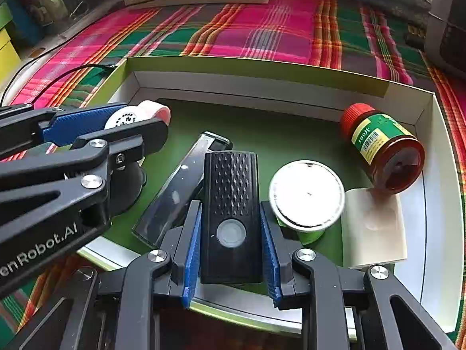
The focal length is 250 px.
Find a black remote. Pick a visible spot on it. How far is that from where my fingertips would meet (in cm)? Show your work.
Where the fingertips would meet: at (230, 214), depth ~ 12.9 cm
Black remote: at (230, 227), depth ~ 10.4 cm
Ahead = object depth - fingertip depth = 10.4 - 12.9 = -2.5 cm
Right of the fingertips ~ 0.0 cm
Down from the fingertips ~ -0.1 cm
Distance = sqrt(ahead**2 + right**2 + down**2) = sqrt((-2.5)**2 + 0.0**2 + (-0.1)**2) = 2.5 cm
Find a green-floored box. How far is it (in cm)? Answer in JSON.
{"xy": [281, 112], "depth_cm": 16.9}
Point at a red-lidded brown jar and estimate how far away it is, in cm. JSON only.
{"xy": [392, 154], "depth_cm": 8.9}
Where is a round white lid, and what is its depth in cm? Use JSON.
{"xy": [305, 191], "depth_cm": 10.1}
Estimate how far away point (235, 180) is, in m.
0.117
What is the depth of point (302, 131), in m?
0.158
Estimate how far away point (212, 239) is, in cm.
10.2
